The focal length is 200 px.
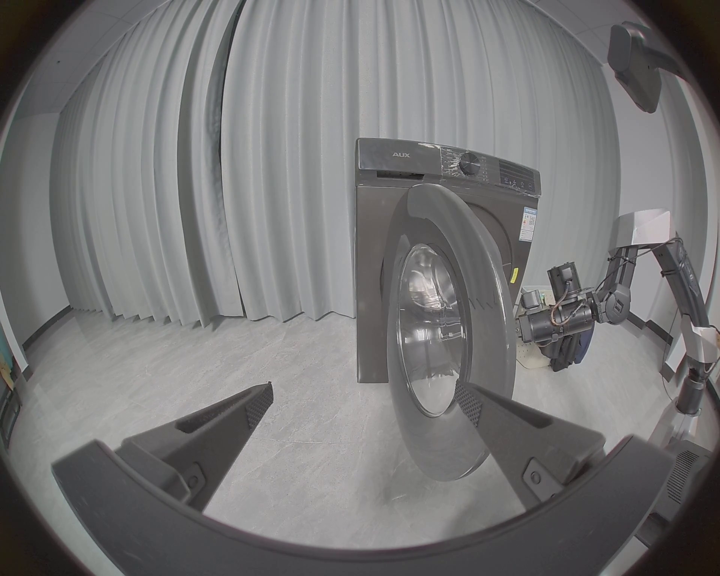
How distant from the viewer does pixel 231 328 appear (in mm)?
1065

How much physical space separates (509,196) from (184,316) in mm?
1555

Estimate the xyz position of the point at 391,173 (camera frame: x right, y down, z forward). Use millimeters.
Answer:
(78, -283, 437)

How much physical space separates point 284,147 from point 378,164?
0.709 m

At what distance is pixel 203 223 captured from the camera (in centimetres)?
84.1

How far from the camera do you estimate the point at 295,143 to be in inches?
30.25

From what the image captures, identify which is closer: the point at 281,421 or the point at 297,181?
the point at 281,421

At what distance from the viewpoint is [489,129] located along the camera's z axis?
75.2 cm

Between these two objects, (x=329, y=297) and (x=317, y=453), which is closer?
(x=317, y=453)

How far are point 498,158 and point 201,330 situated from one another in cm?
164.8

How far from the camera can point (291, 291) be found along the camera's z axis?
1106mm

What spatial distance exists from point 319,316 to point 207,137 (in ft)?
3.798

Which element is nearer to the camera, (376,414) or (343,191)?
(376,414)

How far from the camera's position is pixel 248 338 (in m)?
0.996

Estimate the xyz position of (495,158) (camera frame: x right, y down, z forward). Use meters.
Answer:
(0.380, -0.365, 0.417)

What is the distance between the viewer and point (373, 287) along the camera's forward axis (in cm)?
55.9

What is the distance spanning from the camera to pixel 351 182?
0.856 metres

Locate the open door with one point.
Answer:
(487, 300)
